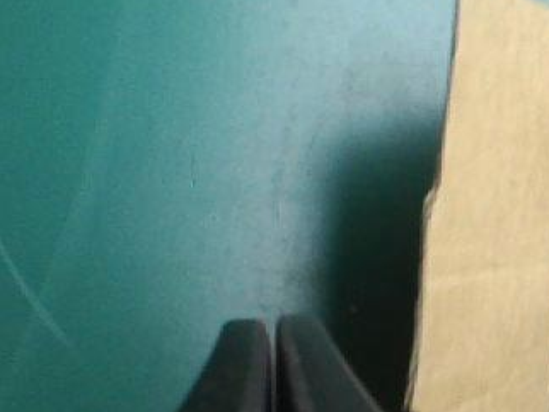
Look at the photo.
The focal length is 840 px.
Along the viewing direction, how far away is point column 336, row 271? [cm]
Approximately 30.0cm
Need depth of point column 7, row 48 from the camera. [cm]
Approximately 29.5cm
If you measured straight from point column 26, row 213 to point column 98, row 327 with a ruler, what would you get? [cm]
Approximately 4.6cm
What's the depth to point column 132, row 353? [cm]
Approximately 28.7cm
